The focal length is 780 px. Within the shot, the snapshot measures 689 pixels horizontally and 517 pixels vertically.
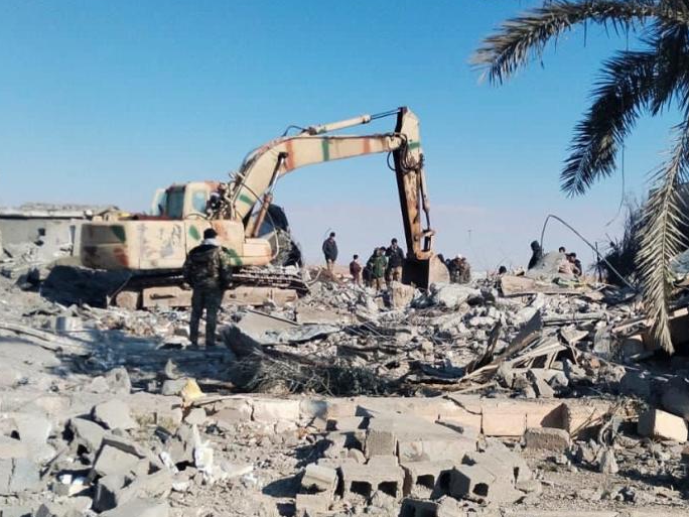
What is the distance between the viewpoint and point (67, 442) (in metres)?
6.11

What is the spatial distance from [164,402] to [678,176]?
16.9ft

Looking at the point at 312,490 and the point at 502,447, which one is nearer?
the point at 312,490

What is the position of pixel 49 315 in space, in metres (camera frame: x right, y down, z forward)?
(-4.86, 0.95, 13.05)

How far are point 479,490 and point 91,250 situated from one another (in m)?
10.5

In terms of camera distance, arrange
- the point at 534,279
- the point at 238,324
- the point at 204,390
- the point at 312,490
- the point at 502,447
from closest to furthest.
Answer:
the point at 312,490
the point at 502,447
the point at 204,390
the point at 238,324
the point at 534,279

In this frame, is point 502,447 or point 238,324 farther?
point 238,324

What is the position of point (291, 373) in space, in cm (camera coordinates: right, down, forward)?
(-54, 118, 804)

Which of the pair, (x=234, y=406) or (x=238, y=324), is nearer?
(x=234, y=406)

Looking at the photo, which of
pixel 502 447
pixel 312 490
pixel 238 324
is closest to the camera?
pixel 312 490

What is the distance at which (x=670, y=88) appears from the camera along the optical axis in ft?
25.8

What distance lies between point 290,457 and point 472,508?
1.80 m

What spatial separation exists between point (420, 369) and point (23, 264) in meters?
11.2

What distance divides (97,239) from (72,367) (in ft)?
18.8

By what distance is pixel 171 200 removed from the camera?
15.9 m

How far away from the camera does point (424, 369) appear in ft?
29.0

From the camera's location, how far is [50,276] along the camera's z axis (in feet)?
52.8

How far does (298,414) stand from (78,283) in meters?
10.3

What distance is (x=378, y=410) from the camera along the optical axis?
717 centimetres

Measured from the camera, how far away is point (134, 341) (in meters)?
11.3

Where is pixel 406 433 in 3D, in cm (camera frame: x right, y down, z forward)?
(49, 140, 620)

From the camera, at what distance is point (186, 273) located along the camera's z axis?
10.2 metres

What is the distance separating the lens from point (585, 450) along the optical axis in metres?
6.76
